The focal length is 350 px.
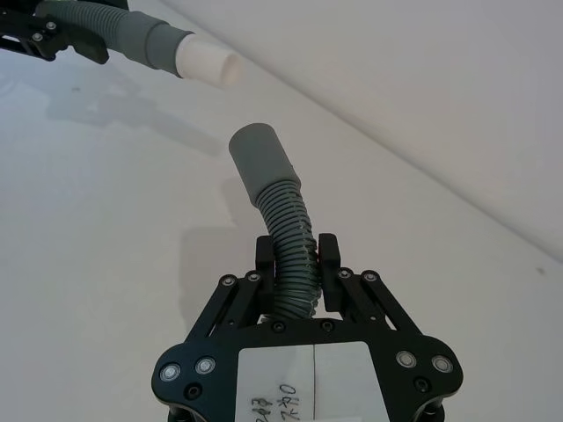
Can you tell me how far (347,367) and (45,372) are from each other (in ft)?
0.707

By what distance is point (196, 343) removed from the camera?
0.110 metres

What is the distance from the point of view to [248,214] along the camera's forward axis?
322 millimetres

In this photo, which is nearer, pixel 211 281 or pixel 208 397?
pixel 208 397

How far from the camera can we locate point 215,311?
5.36 inches

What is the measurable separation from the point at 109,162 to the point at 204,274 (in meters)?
0.142

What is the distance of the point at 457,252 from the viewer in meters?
0.352

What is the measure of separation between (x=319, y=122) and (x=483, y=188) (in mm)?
201

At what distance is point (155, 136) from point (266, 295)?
259 mm

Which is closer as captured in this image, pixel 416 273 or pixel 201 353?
pixel 201 353

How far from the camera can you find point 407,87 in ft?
1.203

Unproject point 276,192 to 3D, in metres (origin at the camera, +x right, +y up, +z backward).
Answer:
(-0.003, 0.010, -0.176)

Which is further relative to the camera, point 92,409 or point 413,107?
point 413,107

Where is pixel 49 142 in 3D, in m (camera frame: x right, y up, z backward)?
(-0.213, 0.062, -0.312)

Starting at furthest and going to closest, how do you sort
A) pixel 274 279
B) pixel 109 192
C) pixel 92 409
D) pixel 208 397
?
pixel 109 192 → pixel 92 409 → pixel 274 279 → pixel 208 397

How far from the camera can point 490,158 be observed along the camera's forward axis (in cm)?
35.8

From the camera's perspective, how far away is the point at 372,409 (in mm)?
89

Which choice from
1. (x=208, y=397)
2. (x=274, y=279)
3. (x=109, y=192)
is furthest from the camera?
(x=109, y=192)

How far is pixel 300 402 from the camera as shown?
0.302 feet

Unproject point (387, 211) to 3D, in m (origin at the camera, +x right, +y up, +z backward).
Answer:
(0.109, 0.000, -0.363)

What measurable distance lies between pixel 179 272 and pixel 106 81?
0.806ft

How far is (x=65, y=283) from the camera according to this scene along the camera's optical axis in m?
0.250

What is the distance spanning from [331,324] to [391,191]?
11.43 inches
